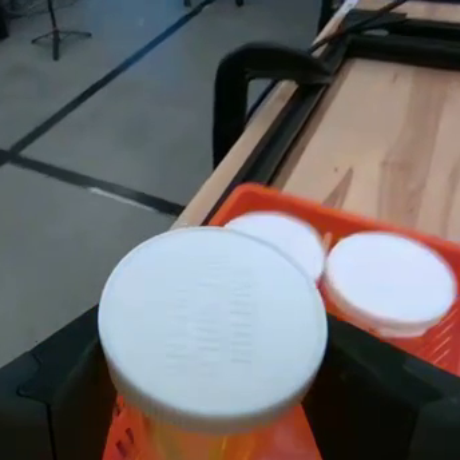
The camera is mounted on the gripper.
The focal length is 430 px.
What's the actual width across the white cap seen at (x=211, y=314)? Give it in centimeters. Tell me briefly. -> The width across the white cap seen at (x=211, y=314) works out to 4.0 centimeters.
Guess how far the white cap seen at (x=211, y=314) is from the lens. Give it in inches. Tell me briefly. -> Looking through the camera, the white cap seen at (x=211, y=314) is about 3.1 inches away.
